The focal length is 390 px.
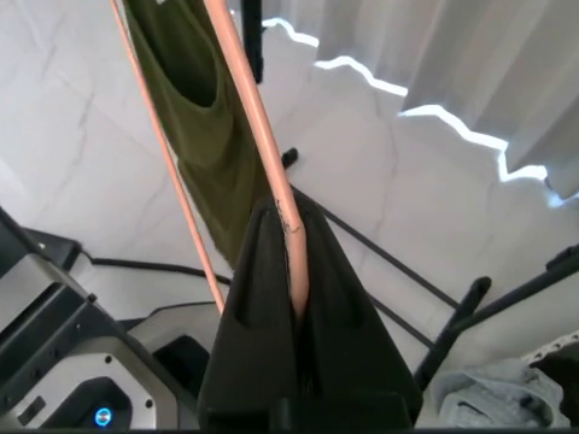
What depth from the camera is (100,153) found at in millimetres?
1348

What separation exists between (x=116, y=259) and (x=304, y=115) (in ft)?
2.81

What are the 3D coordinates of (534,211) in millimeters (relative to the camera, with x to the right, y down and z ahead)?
(782, -17, 1331)

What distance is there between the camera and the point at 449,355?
1.09 meters

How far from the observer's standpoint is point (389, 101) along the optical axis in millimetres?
1542

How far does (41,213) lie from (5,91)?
67.2 centimetres

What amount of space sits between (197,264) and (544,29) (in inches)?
44.97

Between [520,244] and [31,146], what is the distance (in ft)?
5.55

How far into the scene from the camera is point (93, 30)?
1.68 meters

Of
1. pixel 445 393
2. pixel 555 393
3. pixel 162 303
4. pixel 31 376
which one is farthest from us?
pixel 162 303

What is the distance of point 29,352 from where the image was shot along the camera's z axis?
0.39 m

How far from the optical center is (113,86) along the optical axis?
59.94 inches

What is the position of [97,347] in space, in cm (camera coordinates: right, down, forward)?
(-19.6, 13.3, 38.1)

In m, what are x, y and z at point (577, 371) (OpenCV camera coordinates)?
(0.659, 0.358, 0.963)

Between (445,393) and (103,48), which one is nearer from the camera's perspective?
(445,393)

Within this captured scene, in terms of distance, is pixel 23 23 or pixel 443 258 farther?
pixel 23 23

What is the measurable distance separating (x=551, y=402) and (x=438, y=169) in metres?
0.95

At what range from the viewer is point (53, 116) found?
56.23 inches

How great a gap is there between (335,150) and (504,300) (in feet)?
2.50

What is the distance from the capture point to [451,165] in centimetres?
140.7

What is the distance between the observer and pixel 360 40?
153.7cm

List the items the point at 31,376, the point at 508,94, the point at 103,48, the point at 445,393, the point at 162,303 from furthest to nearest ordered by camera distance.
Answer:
the point at 103,48
the point at 508,94
the point at 162,303
the point at 445,393
the point at 31,376

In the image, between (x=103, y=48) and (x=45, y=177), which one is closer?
(x=45, y=177)
